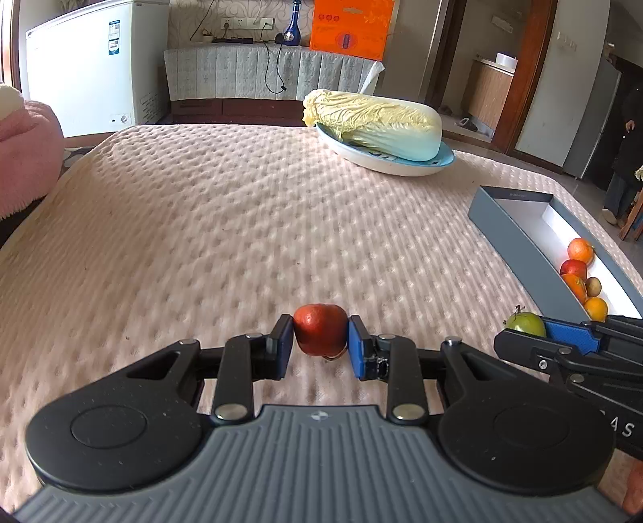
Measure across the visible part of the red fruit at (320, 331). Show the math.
True size ≈ 2.7 cm
Edge pixels: (320, 303), (320, 355)
Size in the image = 355 − 303 = 52 px
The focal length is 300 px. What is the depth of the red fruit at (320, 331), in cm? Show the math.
Depth = focal length × true size / size in the image = 300 × 2.7 / 52 = 15.6 cm
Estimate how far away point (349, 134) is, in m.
0.391
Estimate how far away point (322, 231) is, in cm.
26.5
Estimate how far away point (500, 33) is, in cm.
235.7
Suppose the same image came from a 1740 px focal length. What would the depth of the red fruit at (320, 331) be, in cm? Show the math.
Depth = focal length × true size / size in the image = 1740 × 2.7 / 52 = 90.3 cm
